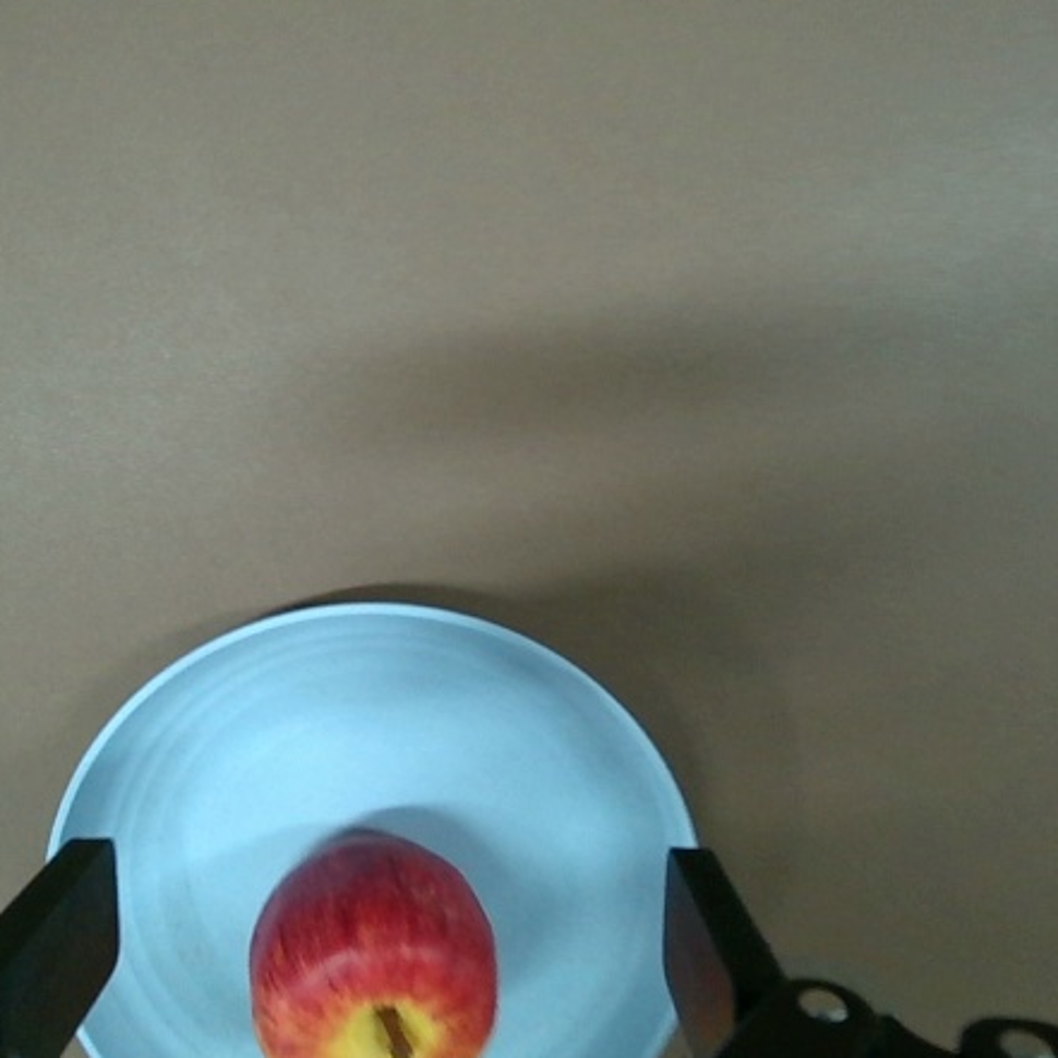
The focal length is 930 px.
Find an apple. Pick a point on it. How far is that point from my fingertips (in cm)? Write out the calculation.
Where the fingertips would meet: at (393, 901), depth ≈ 16.4 cm
Apple: at (373, 941), depth ≈ 24.1 cm
Ahead = object depth - fingertip depth = 24.1 - 16.4 = 7.7 cm
Right of the fingertips ≈ -1.0 cm
Down from the fingertips ≈ 4.0 cm
Total distance = sqrt(ahead^2 + right^2 + down^2) = sqrt(7.7^2 + (-1.0)^2 + 4.0^2) = 8.7 cm
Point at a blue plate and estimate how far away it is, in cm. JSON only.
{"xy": [430, 725], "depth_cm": 28.9}
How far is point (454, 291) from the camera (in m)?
0.272
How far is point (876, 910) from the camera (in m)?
0.312
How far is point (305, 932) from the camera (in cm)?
24.7
